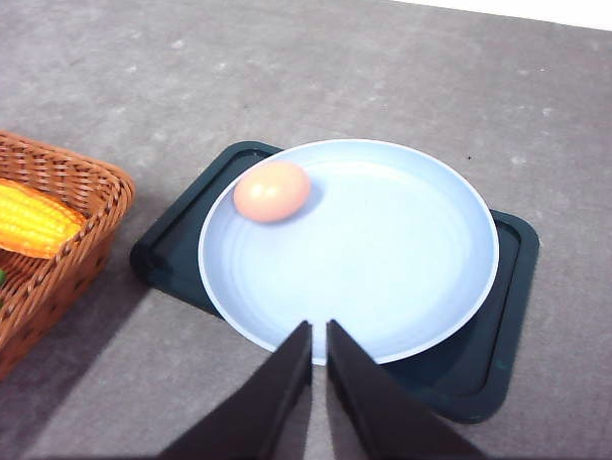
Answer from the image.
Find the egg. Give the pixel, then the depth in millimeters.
column 271, row 191, 318 mm
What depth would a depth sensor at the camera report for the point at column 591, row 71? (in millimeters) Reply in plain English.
Roughly 477 mm from the viewpoint.
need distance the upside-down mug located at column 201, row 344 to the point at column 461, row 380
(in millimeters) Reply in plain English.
I don't see an upside-down mug.
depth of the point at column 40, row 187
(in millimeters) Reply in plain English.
About 348 mm.
